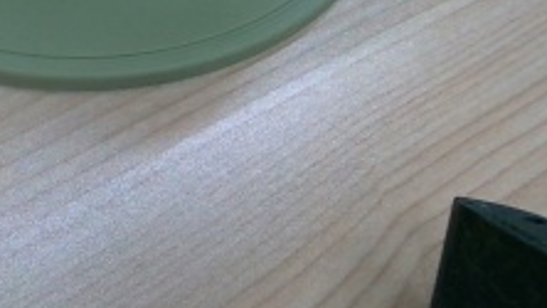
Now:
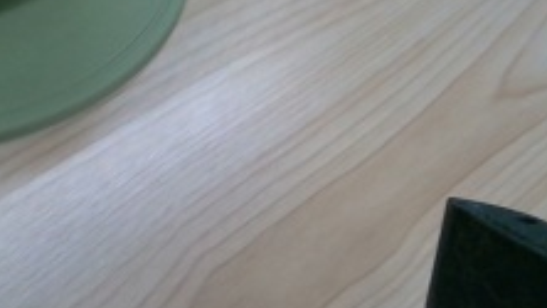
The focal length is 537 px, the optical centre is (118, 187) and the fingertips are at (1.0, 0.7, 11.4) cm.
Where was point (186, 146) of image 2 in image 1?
[387, 99]
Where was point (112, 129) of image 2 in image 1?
[297, 74]
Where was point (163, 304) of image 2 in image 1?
[370, 283]
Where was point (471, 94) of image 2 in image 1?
out of view
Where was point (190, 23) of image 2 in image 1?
out of view
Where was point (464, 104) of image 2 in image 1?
out of view
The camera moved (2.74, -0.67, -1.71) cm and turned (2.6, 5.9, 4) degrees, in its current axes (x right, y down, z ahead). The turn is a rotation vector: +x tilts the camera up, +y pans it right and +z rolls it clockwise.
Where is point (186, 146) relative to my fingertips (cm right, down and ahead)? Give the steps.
Match in image 1: (387, 99)
Lens distortion: small
With the camera's turn undone = (387, 99) rotated by (-2.6, -5.9, -4) degrees = (314, 111)
Parallax in x = 314 - 186 = 128 px
Pixels from centre = 314 - 118 = 196 px
Depth = (focal length * move right - pixels from centre * move ahead) / parallax = (537 * 2.74 - 196 * (-1.71)) / 128 = (1471.38 - (-335.16)) / 128 = 1806.54 / 128 = 14.1 cm
Right of the camera = (x - centre x) * depth / focal length = (186 - 118) * 14.1 / 537 = 1.8 cm
Down from the camera = (y - centre y) * depth / focal length = (146 - 187) * 14.1 / 537 = -1.1 cm
From the fingertips = (right, down, depth) - fingertips = (1.8, -1.1, 14.1) - (1.0, 0.7, 11.4) = (0.8, -1.8, 2.7) cm
Between the fingers? no
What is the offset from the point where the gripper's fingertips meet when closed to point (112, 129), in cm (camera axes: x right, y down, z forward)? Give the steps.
Match in image 1: (297, 74)
Lens distortion: small
With the camera's turn undone = (297, 74) rotated by (-2.6, -5.9, -4) degrees = (229, 92)
Parallax in x = 229 - 112 = 117 px
Pixels from centre = 229 - 118 = 111 px
Depth = (focal length * move right - pixels from centre * move ahead) / parallax = (537 * 2.74 - 111 * (-1.71)) / 117 = (1471.38 - (-189.81)) / 117 = 1661.19 / 117 = 14.2 cm
Right of the camera = (x - centre x) * depth / focal length = (112 - 118) * 14.2 / 537 = -0.2 cm
Down from the camera = (y - centre y) * depth / focal length = (129 - 187) * 14.2 / 537 = -1.5 cm
From the fingertips = (right, down, depth) - fingertips = (-0.2, -1.5, 14.2) - (1.0, 0.7, 11.4) = (-1.2, -2.2, 2.8) cm
Between the fingers? no
